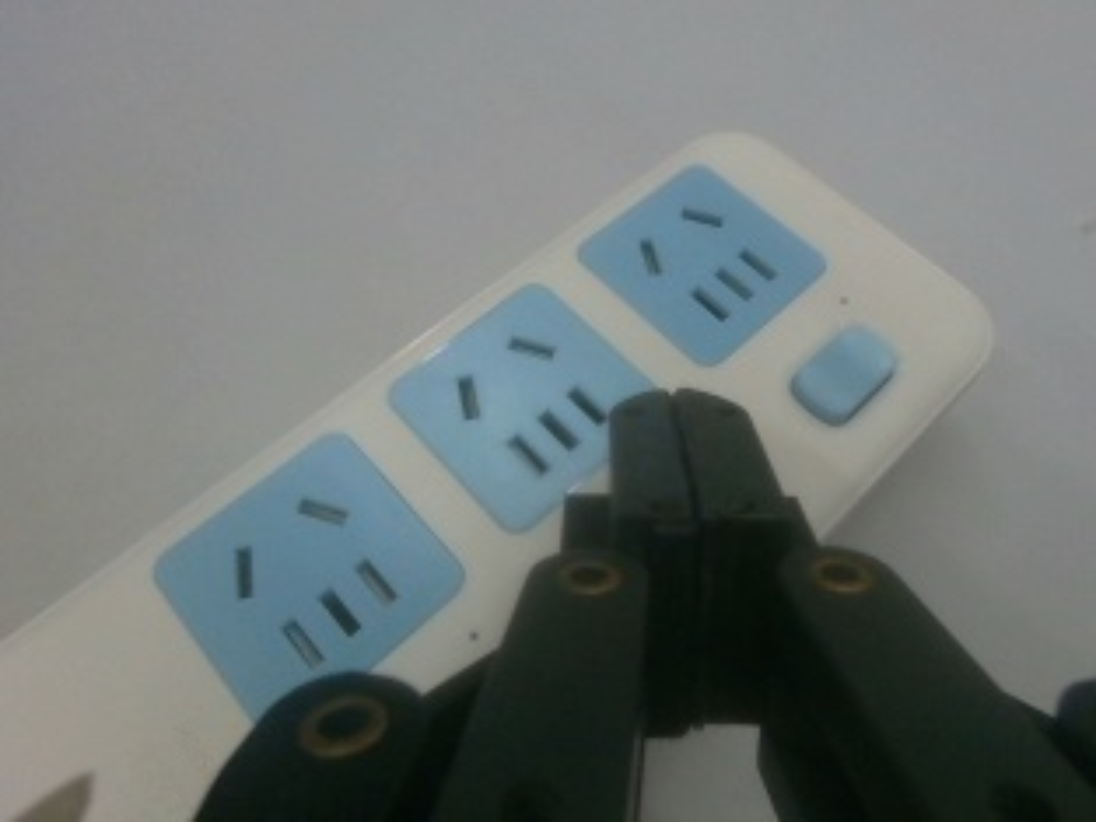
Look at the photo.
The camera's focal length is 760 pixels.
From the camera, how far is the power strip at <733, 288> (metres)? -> 0.136 m
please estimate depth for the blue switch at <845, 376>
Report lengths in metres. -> 0.128 m
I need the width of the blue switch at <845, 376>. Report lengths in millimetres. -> 12 mm
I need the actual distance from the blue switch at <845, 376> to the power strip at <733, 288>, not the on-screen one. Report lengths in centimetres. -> 2.5 cm
